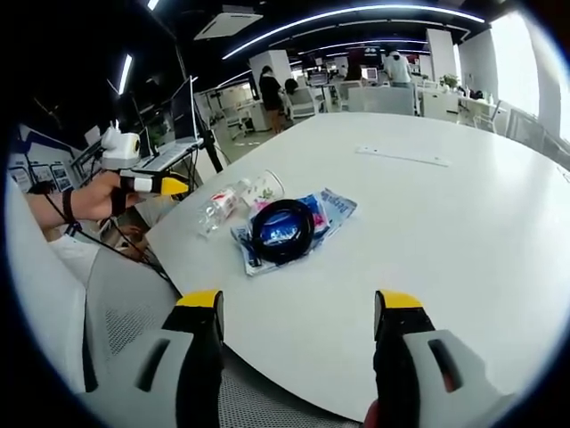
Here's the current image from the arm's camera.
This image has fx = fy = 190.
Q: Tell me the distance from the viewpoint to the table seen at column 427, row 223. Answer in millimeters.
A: 268 mm.
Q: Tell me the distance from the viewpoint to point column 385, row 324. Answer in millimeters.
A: 71 mm.
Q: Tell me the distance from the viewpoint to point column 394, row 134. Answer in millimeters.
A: 607 mm.
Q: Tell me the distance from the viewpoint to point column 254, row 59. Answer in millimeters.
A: 4379 mm.
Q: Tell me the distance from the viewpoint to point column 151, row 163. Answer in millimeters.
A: 620 mm.
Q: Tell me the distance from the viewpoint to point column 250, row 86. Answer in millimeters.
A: 4628 mm.
